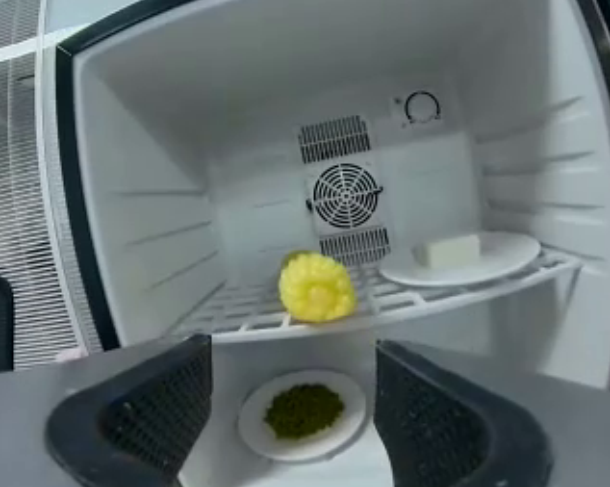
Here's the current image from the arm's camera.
(1) Q: distance between the surface at 118,166 and the surface at 289,145, in centimeters?
Solution: 21.2 cm
(2) Quick one: depth of the surface at 401,187, in centimeters?
Solution: 34.8 cm
(3) How do the surface at 487,97 and the surface at 299,149 compare, which is closer to the camera?
Solution: the surface at 487,97
